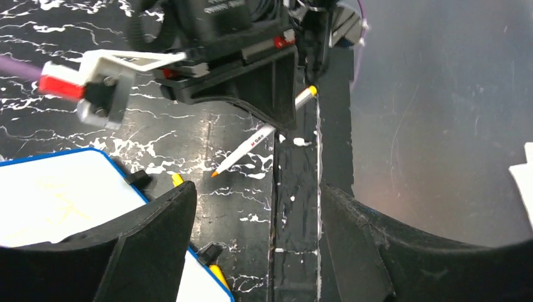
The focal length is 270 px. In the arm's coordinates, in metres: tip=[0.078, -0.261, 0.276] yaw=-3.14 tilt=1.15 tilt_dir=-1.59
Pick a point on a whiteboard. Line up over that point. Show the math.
Whiteboard: at (65, 189)
Going straight down, the gripper lands at: (250, 214)
Error right in the picture ≈ -0.217 m
Error up in the picture ≈ 0.021 m
Picture right, in the arm's axes = (cos(yaw), sin(yaw)) = (cos(-3.14), sin(-3.14)) = (-1.000, -0.002)
Picture up, in the arm's axes = (-sin(yaw), cos(yaw)) = (0.002, -1.000)
Move = error right · picture right + error up · picture up = -0.217 · (-1.000, -0.002) + 0.021 · (0.002, -1.000) = (0.217, -0.021) m
New position = tip + move = (0.078, -0.261) + (0.217, -0.021) = (0.295, -0.282) m
Distance to move = √(0.217² + (-0.021)²) = 0.218 m
Already lined up (within 0.02 m)? 0.218 ≥ 0.02, so no
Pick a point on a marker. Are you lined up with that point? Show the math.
Marker: at (267, 130)
Going straight down, the gripper lands at: (250, 214)
Error right in the picture ≈ 0.013 m
Error up in the picture ≈ 0.067 m
Picture right, in the arm's axes = (cos(yaw), sin(yaw)) = (cos(-3.14), sin(-3.14)) = (-1.000, -0.002)
Picture up, in the arm's axes = (-sin(yaw), cos(yaw)) = (0.002, -1.000)
Move = error right · picture right + error up · picture up = 0.013 · (-1.000, -0.002) + 0.067 · (0.002, -1.000) = (-0.013, -0.067) m
New position = tip + move = (0.078, -0.261) + (-0.013, -0.067) = (0.065, -0.328) m
Distance to move = √((-0.013)² + (-0.067)²) = 0.068 m
Lined up (within 0.02 m)? 0.068 ≥ 0.02, so no
